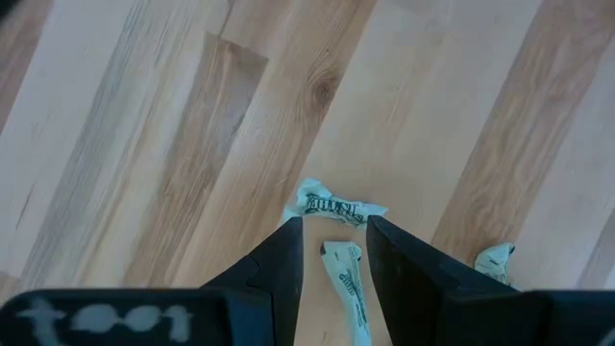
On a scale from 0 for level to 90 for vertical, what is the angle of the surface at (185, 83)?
~0 deg
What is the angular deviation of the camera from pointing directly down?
~2 deg
